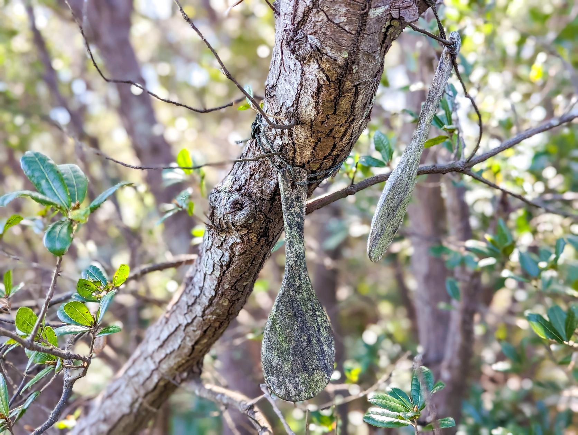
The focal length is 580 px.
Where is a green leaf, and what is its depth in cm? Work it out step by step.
Location: (45, 177)
Edge pixels: (25, 152), (69, 207)
Span in the image = sqrt((69 - 25)**2 + (207 - 152)**2) = 70 px
Actual span ~ 7.5 cm
Depth = focal length * actual span / span in the image = 580 * 7.5 / 70 = 62.1 cm
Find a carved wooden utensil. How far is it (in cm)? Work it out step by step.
Location: (297, 311)
Edge pixels: (294, 169), (299, 399)
Span in the image = sqrt((299 - 294)**2 + (399 - 169)**2) = 230 px
Actual span ~ 24.1 cm
Depth = focal length * actual span / span in the image = 580 * 24.1 / 230 = 60.8 cm
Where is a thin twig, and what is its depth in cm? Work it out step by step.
Location: (46, 300)
Edge pixels: (31, 342), (62, 257)
Span in the image = sqrt((62 - 31)**2 + (342 - 257)**2) = 90 px
Actual span ~ 8.6 cm
Depth = focal length * actual span / span in the image = 580 * 8.6 / 90 = 55.4 cm
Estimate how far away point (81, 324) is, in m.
0.643
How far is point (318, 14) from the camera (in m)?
0.514
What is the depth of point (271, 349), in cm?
61.2
